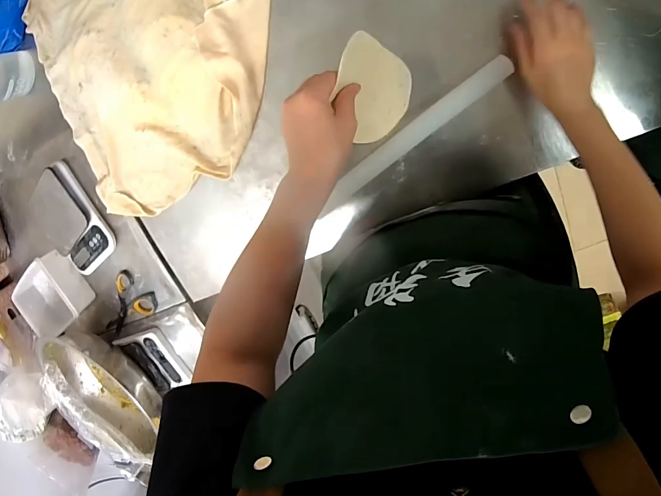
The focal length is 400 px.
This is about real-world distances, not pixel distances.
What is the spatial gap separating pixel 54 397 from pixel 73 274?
14.09 inches

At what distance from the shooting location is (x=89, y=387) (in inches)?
32.23

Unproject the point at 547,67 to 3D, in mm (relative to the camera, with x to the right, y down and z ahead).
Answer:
(216, -182, 327)

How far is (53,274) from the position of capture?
628 millimetres

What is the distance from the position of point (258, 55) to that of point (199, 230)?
28.6cm

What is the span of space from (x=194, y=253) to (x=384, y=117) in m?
0.374

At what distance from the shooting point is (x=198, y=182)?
571mm

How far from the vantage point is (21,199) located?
2.242ft

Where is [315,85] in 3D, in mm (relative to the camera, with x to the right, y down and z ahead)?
(-14, -155, 360)

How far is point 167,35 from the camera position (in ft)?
1.466

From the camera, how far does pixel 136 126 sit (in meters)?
0.522

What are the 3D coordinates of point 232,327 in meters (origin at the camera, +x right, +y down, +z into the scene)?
(-0.088, 0.072, 0.348)

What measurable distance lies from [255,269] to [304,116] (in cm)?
14.7

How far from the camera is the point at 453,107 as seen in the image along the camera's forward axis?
450mm

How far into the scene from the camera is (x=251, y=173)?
0.550m

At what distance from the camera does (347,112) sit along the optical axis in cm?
37.9
